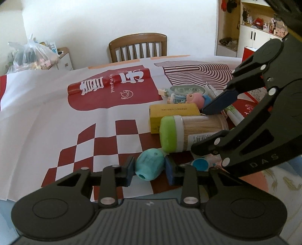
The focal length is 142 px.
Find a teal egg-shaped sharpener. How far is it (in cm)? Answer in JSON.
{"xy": [150, 167], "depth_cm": 13.9}
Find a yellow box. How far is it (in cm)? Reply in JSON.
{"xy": [174, 109], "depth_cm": 19.4}
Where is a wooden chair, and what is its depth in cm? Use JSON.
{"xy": [137, 38], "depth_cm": 90.6}
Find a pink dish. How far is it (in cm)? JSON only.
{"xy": [253, 177], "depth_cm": 13.6}
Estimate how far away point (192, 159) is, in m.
0.166
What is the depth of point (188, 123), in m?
0.154
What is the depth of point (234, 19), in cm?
185.1
